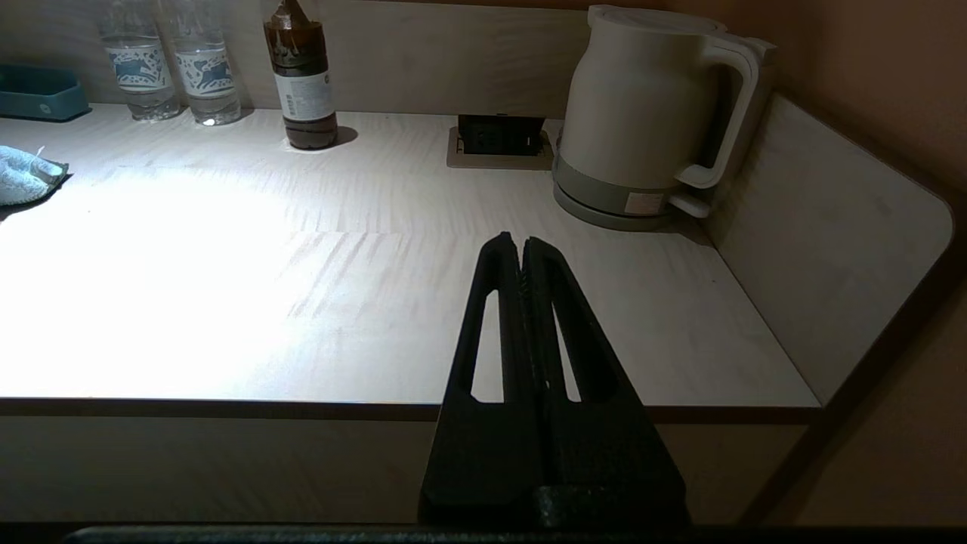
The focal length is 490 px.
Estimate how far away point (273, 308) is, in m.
0.389
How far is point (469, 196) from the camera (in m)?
0.543
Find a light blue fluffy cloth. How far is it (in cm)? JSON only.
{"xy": [32, 174], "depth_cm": 49.0}
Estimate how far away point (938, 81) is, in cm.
27.9
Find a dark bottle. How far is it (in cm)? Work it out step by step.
Position in the image: (293, 32)
Opposite edges: (275, 78), (328, 68)
Apparent size = sqrt((328 - 275)^2 + (78 - 68)^2) = 54 px
True size: about 6.1 cm
Depth = focal length * true size / apparent size = 490 * 6.1 / 54 = 55.4 cm
